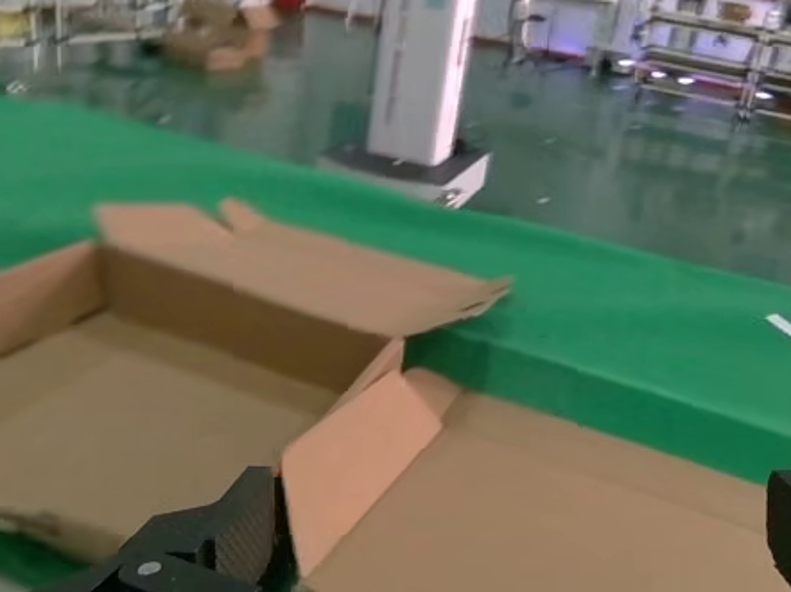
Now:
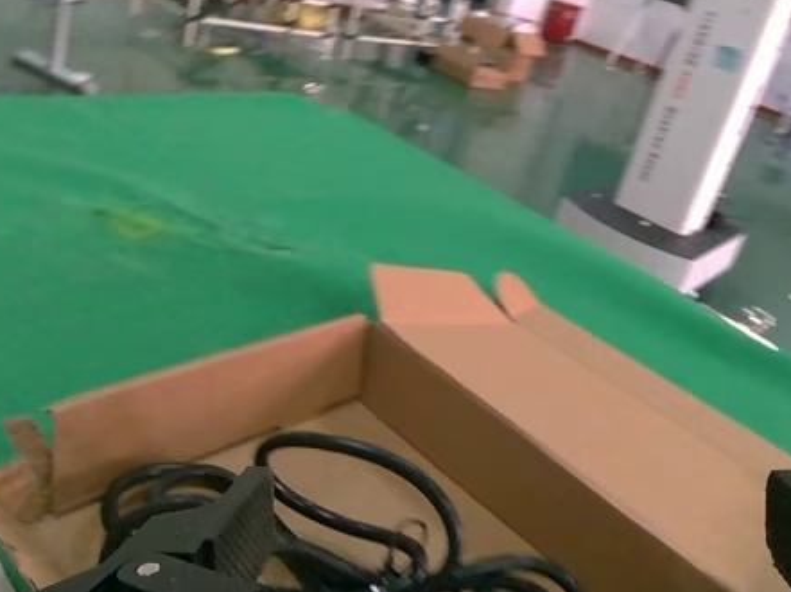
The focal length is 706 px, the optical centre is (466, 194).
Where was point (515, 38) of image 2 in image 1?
[245, 13]
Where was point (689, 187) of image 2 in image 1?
[430, 121]
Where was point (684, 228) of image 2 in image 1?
[433, 159]
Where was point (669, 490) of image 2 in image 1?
[362, 307]
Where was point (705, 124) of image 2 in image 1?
[432, 61]
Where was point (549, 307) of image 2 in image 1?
[273, 219]
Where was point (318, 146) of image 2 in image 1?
[33, 136]
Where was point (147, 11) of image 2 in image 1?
out of view
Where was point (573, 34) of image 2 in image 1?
[307, 1]
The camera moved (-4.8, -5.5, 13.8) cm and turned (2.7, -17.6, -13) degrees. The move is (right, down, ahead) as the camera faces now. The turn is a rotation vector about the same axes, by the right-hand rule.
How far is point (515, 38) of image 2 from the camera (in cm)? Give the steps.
Same point in image 1: (245, 13)
Lens distortion: small
Without the rotation = (245, 13) rotated by (-2.7, 17.6, 13) degrees = (508, 35)
Disparity in x = 508 − 515 = -7 px, too small to triangulate
Depth ≈ 513.0 cm
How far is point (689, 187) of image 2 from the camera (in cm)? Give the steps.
Same point in image 1: (430, 121)
Lens distortion: small
Without the rotation = (430, 121) rotated by (-2.7, 17.6, 13) degrees = (663, 171)
Disparity in x = 663 − 689 = -26 px
Pixels from centre = 663 − 466 = 197 px
Depth = (focal length × move right − pixels from centre × move ahead) / disparity = (706 × (-4.8) − 197 × 13.8) / (-26) = (-3388.8 − 2718.6) / (-26) = -6107.4 / (-26) = 234.9 cm
